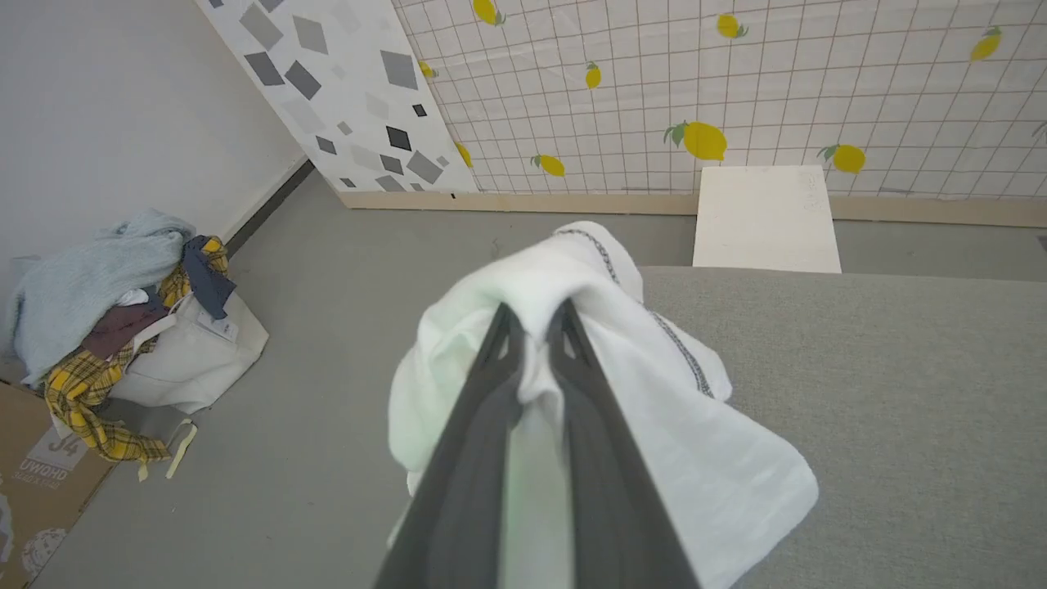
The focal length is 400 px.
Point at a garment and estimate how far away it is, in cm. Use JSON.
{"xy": [213, 287], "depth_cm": 92.1}
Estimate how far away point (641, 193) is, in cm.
94.9
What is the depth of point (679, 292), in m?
0.417
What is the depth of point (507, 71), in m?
0.812
